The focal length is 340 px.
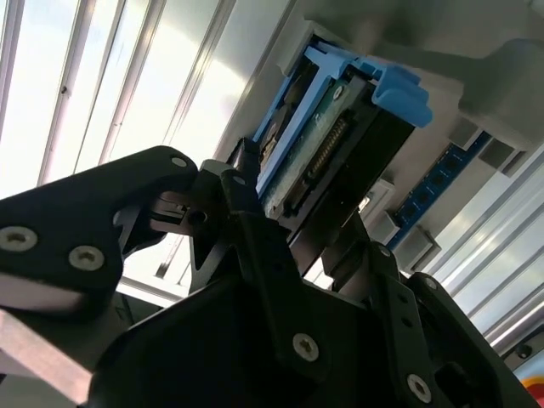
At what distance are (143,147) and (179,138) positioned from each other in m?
0.031

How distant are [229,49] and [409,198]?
184 mm

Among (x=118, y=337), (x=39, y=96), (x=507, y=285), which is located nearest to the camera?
(x=118, y=337)

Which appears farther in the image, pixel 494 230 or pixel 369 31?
pixel 494 230

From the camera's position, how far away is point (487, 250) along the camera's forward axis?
326 millimetres

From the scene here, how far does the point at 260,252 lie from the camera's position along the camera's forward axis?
8.3 cm

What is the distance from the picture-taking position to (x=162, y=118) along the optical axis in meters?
0.256

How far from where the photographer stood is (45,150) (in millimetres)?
266

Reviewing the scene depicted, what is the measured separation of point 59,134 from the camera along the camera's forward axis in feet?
0.855

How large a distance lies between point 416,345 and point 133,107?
0.245 metres

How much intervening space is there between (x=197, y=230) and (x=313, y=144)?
0.050 meters

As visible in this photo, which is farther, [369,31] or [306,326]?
[369,31]

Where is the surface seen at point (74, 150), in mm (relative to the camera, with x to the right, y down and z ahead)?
(-156, -42, 267)

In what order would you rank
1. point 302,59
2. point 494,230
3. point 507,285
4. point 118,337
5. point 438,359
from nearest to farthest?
point 118,337, point 438,359, point 302,59, point 494,230, point 507,285

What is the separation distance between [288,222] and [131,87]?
7.49 inches

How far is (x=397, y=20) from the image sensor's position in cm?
22.2

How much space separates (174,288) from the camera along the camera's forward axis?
33.8cm

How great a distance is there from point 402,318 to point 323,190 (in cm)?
4.6

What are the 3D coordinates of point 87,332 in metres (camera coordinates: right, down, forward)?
(-0.033, 0.024, 0.060)

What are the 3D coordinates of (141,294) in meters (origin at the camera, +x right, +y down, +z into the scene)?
(-0.130, 0.093, 0.339)

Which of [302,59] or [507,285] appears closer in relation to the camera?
[302,59]

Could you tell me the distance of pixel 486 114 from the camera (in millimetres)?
114

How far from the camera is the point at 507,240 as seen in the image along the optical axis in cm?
32.1
